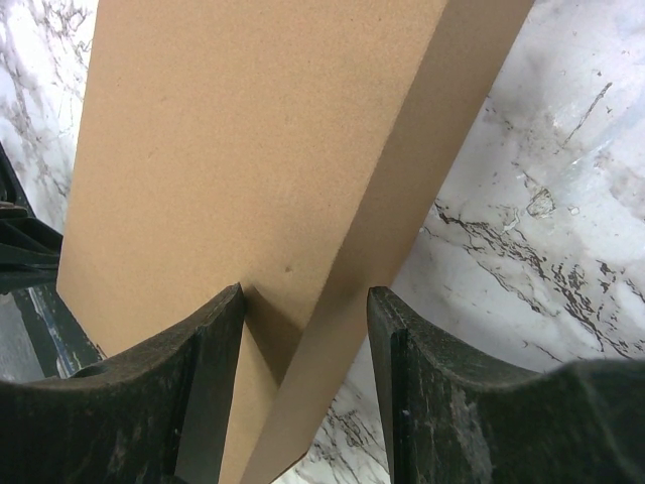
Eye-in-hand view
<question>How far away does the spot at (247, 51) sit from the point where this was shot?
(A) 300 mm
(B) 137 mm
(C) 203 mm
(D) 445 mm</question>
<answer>B</answer>
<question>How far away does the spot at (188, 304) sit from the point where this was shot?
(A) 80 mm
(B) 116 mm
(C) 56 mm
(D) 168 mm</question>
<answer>D</answer>
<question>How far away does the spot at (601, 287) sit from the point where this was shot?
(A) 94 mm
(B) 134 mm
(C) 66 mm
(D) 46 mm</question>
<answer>B</answer>
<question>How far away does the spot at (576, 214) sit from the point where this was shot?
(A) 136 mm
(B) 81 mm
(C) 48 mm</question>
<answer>A</answer>
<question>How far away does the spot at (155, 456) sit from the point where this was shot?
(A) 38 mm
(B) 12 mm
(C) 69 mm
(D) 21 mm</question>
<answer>C</answer>
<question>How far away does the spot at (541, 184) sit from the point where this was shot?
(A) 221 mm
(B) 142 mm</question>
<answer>B</answer>
